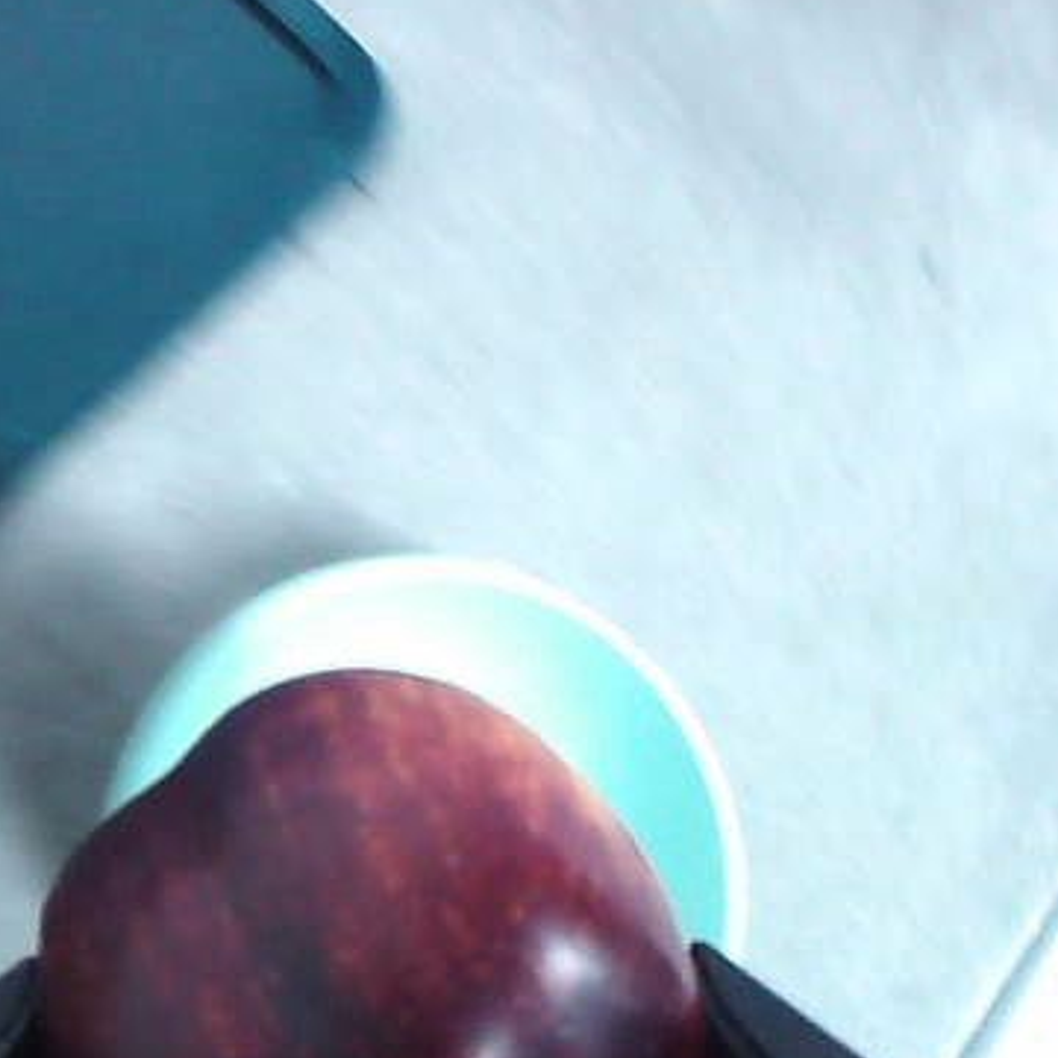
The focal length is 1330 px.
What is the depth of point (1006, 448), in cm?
37.0
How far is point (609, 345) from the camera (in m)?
0.348
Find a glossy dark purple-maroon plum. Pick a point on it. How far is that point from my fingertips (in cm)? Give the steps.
Where the fingertips would meet: pixel (385, 989), depth ≈ 12.3 cm
Glossy dark purple-maroon plum: pixel (374, 1021), depth ≈ 9.4 cm
Forward = object depth − fingertip depth = 9.4 − 12.3 = -2.9 cm
Right of the fingertips ≈ -0.1 cm
Down from the fingertips ≈ -0.5 cm
Straight-line distance = √(forward² + right² + down²) = √((-2.9)² + (-0.1)² + (-0.5)²) = 2.9 cm
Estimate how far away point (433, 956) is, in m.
0.095
